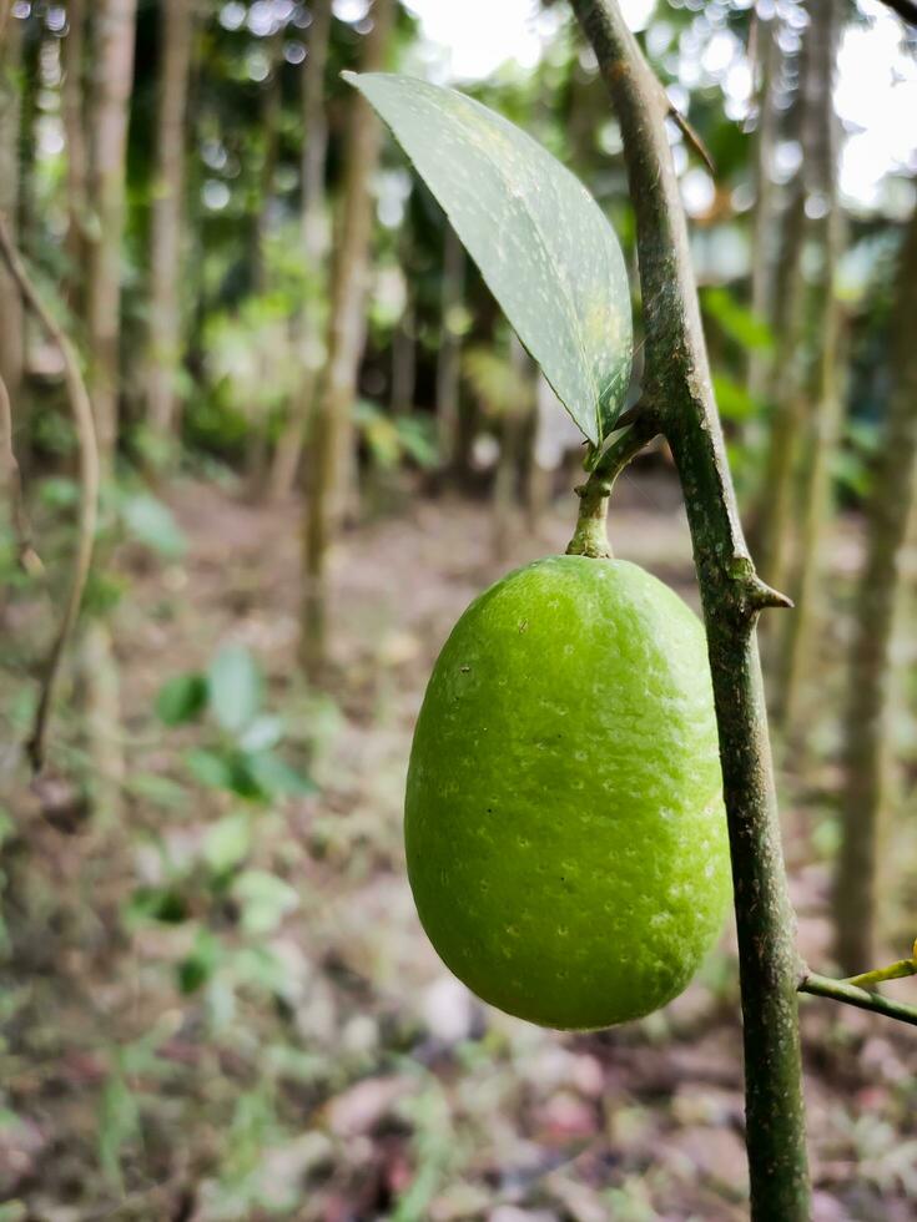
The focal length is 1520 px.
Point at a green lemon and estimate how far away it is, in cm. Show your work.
Location: (570, 796)
Opposite edges: (567, 1028), (570, 556)
Size in pixels = sqrt((570 - 567)^2 + (1028 - 556)^2) = 472 px
True size ≈ 8.2 cm
Distance = focal length * true size / size in pixels = 1520 * 8.2 / 472 = 26.4 cm
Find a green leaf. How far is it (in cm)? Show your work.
Location: (523, 240)
Opposite edges: (408, 77), (625, 392)
Size in pixels = sqrt((625 - 408)^2 + (392 - 77)^2) = 383 px
True size ≈ 6.2 cm
Distance = focal length * true size / size in pixels = 1520 * 6.2 / 383 = 24.6 cm
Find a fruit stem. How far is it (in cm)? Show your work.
Location: (604, 485)
Opposite edges: (577, 555), (643, 403)
Size in pixels = sqrt((643 - 577)^2 + (555 - 403)^2) = 166 px
True size ≈ 2.9 cm
Distance = focal length * true size / size in pixels = 1520 * 2.9 / 166 = 26.6 cm
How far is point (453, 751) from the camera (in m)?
0.27
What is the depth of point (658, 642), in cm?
26.8
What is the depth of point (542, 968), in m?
0.26
